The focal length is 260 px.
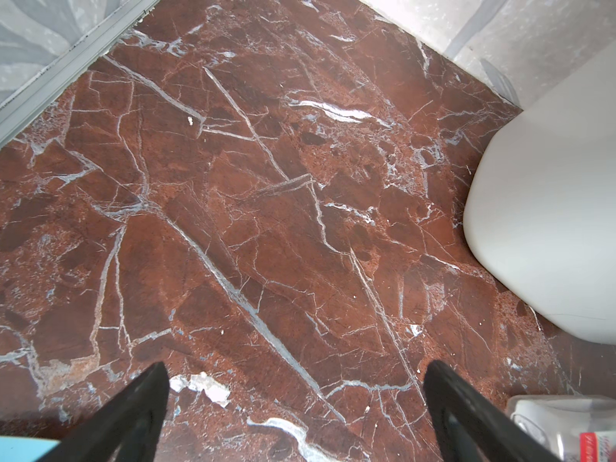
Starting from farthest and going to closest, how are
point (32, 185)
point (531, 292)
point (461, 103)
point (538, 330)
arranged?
point (461, 103) > point (538, 330) > point (531, 292) > point (32, 185)

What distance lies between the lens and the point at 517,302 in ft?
0.956

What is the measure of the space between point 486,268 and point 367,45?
292mm

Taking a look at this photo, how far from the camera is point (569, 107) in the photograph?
0.232 metres

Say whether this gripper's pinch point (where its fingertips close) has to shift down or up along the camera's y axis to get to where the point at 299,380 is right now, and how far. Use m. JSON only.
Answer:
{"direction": "down", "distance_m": 0.060}

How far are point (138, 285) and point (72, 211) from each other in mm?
74

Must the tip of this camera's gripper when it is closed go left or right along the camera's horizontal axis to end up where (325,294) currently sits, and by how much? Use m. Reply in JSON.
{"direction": "right", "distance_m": 0.020}

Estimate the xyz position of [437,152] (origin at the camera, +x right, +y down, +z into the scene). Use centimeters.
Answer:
(15.7, -8.9, 32.3)

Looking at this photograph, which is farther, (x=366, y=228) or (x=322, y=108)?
(x=322, y=108)

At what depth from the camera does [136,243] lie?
19.8 centimetres

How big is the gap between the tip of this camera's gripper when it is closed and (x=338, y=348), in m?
0.138

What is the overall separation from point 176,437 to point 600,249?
0.319 m

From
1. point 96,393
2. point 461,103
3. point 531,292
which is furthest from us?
point 461,103

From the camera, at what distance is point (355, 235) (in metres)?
0.257

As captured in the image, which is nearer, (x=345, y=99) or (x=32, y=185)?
(x=32, y=185)

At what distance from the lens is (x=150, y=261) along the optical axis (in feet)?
0.648

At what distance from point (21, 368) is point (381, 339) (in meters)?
0.261

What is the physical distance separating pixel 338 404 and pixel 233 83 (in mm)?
297

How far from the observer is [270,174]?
249 millimetres

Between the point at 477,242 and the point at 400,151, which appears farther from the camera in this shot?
the point at 400,151

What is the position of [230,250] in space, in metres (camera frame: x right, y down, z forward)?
(-0.066, 0.015, 0.218)

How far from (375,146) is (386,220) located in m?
0.083

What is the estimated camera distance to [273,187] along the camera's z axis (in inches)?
9.69

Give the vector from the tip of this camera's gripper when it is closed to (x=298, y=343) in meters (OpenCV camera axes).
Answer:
(-0.003, 0.036, 0.119)

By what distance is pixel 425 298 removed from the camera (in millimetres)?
260

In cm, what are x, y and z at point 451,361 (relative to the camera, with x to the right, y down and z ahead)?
(13.3, 11.4, 24.9)

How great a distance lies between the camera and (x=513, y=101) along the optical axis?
1.329ft
